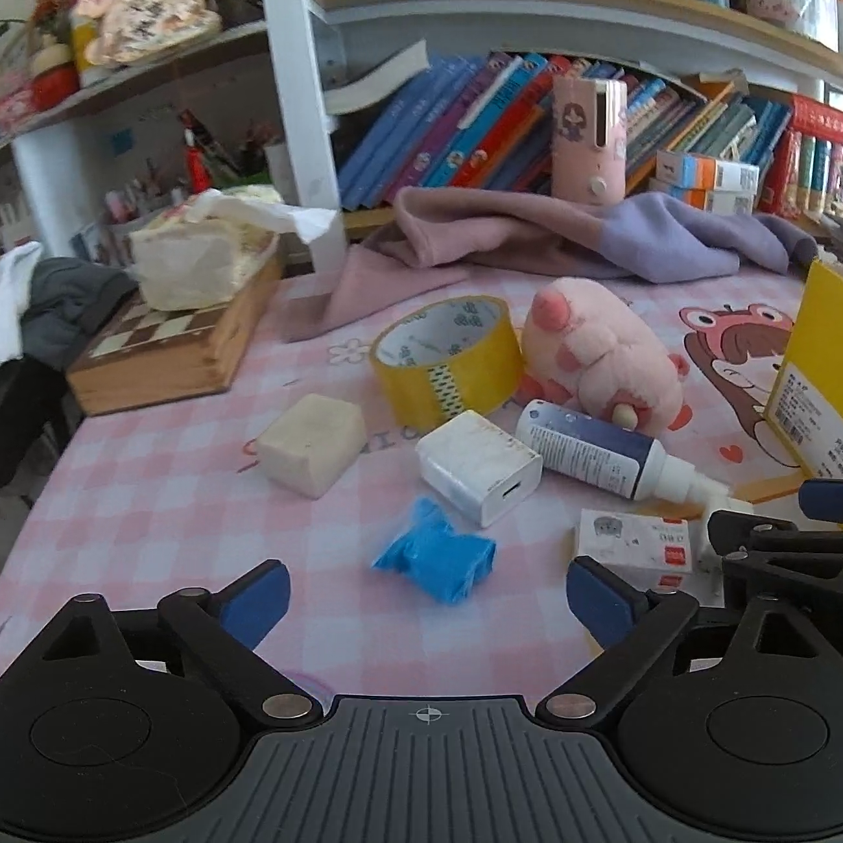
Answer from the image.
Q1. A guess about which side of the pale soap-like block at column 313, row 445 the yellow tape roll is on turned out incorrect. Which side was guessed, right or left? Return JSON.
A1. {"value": "left"}

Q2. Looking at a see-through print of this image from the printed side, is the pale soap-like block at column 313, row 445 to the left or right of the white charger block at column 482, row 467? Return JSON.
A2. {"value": "left"}

